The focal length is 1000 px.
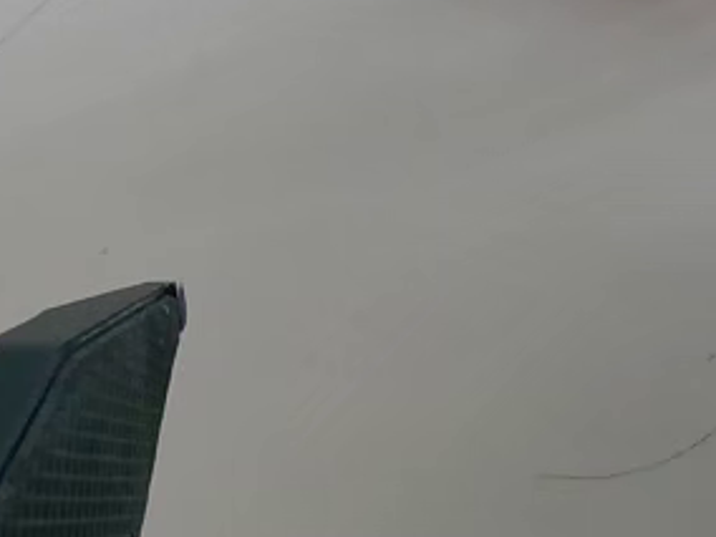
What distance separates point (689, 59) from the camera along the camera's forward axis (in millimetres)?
250

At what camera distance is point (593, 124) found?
24.3 cm

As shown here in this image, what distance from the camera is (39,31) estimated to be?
385mm

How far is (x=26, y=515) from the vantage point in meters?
0.067

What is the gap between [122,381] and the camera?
0.085m

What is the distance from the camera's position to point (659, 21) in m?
0.265

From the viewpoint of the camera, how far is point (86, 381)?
0.078 meters

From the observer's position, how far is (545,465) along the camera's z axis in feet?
0.582

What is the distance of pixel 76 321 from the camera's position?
85 mm

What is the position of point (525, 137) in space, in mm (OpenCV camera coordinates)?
(42, -33, 249)

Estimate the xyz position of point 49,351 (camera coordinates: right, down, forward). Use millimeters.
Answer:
(-23, 6, 77)

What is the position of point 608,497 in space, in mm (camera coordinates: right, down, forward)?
(43, 39, 167)
